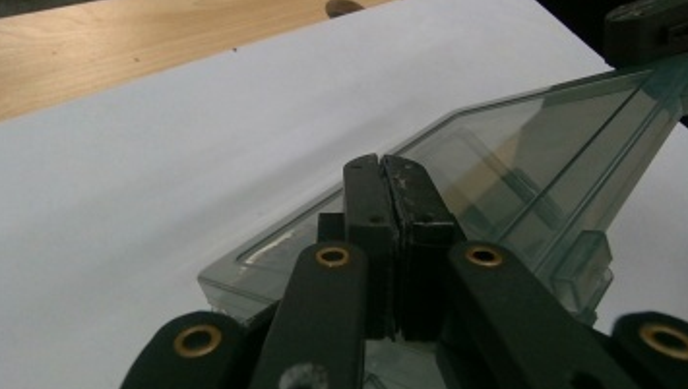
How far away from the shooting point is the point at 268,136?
27.9 centimetres

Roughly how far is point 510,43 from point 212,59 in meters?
0.310

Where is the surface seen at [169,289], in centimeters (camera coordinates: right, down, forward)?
(-8.7, 4.7, 21.0)

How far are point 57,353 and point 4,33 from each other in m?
0.226

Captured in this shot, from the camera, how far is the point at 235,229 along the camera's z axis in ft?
0.781

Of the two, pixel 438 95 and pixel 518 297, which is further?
pixel 438 95

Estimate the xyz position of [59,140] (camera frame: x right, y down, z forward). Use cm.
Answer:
(-15.9, -3.0, 23.0)

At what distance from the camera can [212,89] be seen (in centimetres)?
28.3

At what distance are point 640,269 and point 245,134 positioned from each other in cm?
31.4

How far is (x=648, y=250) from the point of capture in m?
0.341

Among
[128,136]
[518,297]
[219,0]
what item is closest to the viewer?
[518,297]

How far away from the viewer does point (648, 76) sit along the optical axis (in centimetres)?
18.9

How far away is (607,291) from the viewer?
0.305 metres

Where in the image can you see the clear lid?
(547, 161)

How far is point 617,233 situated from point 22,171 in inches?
16.11

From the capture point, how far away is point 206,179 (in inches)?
9.76

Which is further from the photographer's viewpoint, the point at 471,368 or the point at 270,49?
the point at 270,49

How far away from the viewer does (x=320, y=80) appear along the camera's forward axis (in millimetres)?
321
